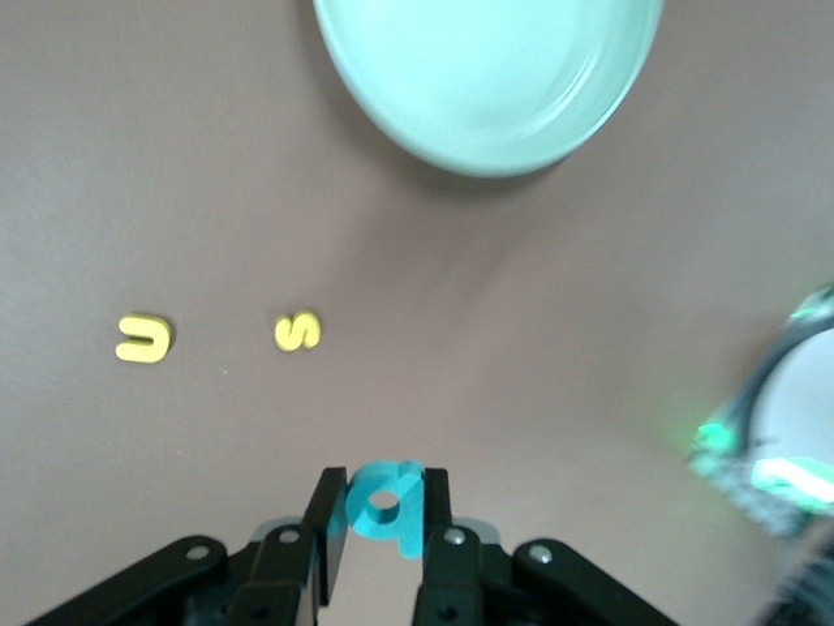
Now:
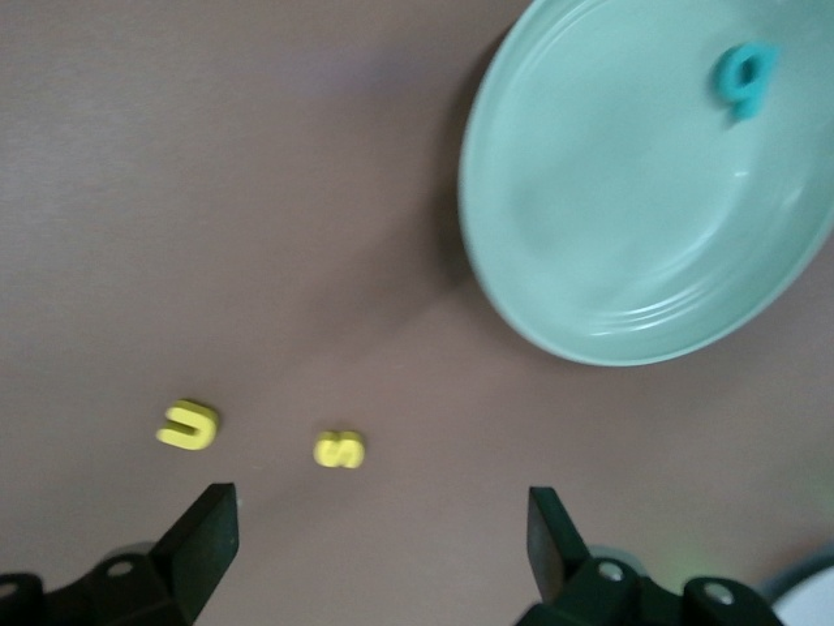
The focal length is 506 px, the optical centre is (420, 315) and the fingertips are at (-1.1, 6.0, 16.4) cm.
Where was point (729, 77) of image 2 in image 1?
out of view
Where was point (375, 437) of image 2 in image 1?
[330, 312]
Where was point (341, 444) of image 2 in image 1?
[297, 326]
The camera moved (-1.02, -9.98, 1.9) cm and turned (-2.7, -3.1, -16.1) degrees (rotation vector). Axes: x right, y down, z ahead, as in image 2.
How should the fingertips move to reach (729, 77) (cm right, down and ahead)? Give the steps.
Same point in image 1: out of view, so can't triangulate
Depth by eye ≈ 23.2 cm
Right of the camera ≈ 14.4 cm
Down from the camera ≈ -11.0 cm
Offset = (right, down, depth) − fingertips = (14.4, -11.0, 23.2) − (-1.1, 6.0, 16.4) = (15.5, -17.0, 6.8) cm
Between the fingers? no
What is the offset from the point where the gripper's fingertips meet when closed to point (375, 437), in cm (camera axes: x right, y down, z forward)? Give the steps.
Same point in image 1: (330, 312)
Lens distortion: small
Corrected for the turn = (330, 312) rotated by (2.7, 3.1, 16.1) degrees = (365, 268)
Parallax in y = 268 − 437 = -169 px
Pixels from centre = 268 − 315 = -47 px
Depth = (focal length × move down − pixels from centre × move ahead) ÷ parallax = (506 × (-9.98) − (-47) × 1.9) ÷ (-169) = (-5049.88 − (-89.3)) ÷ (-169) = -4960.58 ÷ (-169) = 29.4 cm
Right of the camera = (x − centre x) × depth ÷ focal length = (375 − 420) × 29.4 ÷ 506 = -2.6 cm
Down from the camera = (y − centre y) × depth ÷ focal length = (437 − 315) × 29.4 ÷ 506 = 7.1 cm
Offset = (right, down, depth) − fingertips = (-2.6, 7.1, 29.4) − (-1.1, 6.0, 16.4) = (-1.5, 1.1, 13.0) cm
Between the fingers? no
